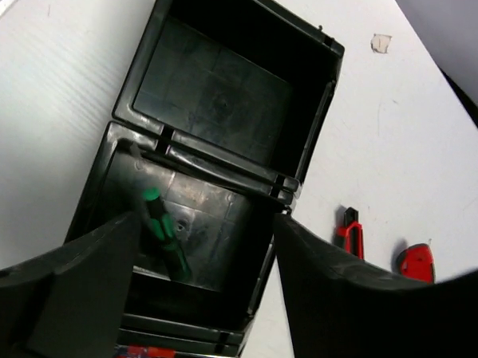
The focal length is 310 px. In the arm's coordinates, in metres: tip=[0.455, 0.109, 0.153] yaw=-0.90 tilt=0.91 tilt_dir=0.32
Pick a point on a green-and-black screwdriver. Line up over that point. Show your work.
Green-and-black screwdriver: pixel (163, 230)
Going straight down, the gripper lands at: (161, 203)
Error right in the picture ≈ 0.002 m
Error up in the picture ≈ -0.020 m
Picture right, in the arm's axes = (cos(yaw), sin(yaw)) = (cos(-0.90), sin(-0.90)) = (0.622, -0.783)
Picture up, in the arm's axes = (-sin(yaw), cos(yaw)) = (0.783, 0.622)
Move = error right · picture right + error up · picture up = 0.002 · (0.622, -0.783) + (-0.020) · (0.783, 0.622) = (-0.014, -0.014) m
Goal = tip + move = (0.455, 0.109) + (-0.014, -0.014) = (0.441, 0.095) m
Length of the move = √((-0.014)² + (-0.014)²) = 0.01980 m
Already lined up (within 0.02 m)? 0.01980 < 0.02, so yes
